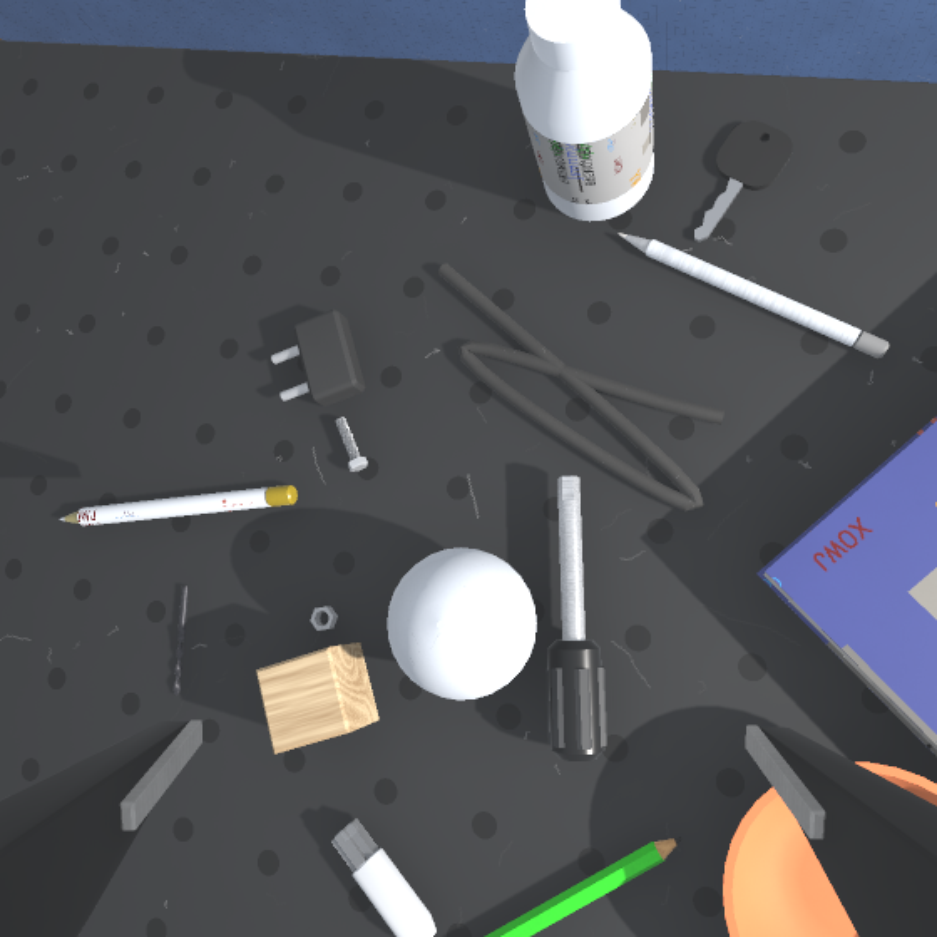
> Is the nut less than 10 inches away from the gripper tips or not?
Yes
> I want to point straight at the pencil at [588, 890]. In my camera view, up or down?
Down
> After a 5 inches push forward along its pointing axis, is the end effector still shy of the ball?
No
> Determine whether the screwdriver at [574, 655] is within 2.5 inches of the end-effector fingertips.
No
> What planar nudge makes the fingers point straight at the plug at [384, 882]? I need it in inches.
Left 1.4 inches; down 5.0 inches
